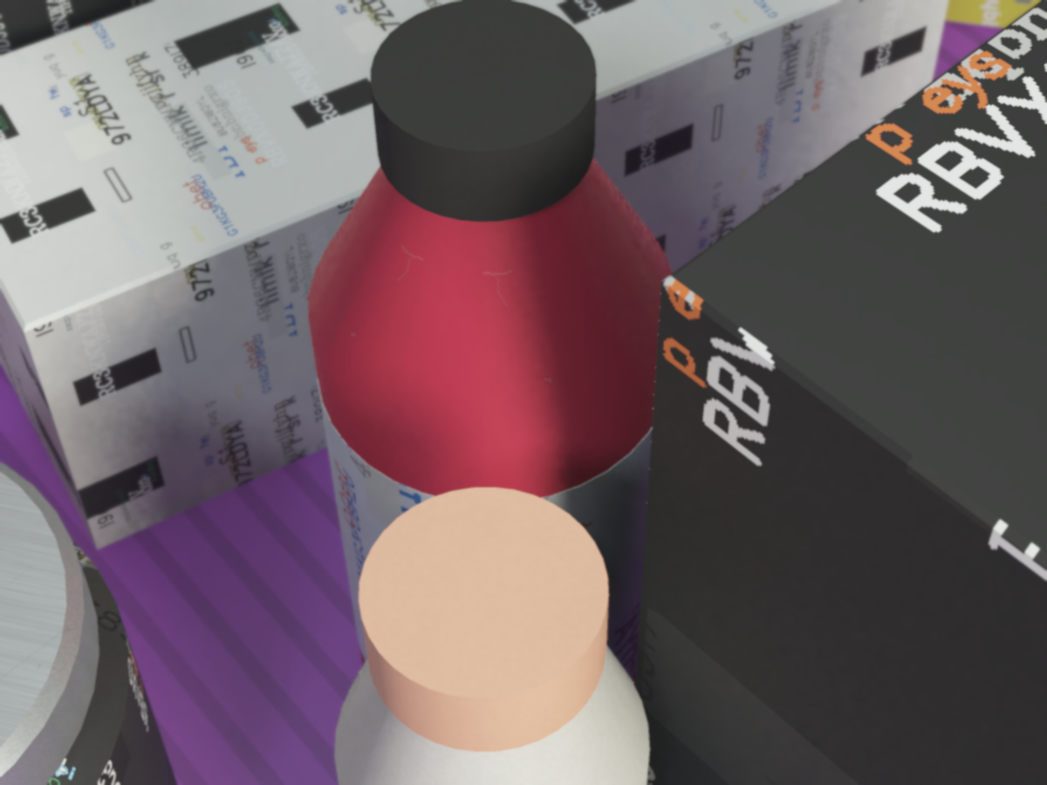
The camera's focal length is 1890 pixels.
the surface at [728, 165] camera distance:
399 millimetres
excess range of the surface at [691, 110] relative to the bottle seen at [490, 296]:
121 millimetres
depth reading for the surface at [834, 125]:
409 millimetres
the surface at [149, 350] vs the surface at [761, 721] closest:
the surface at [761, 721]
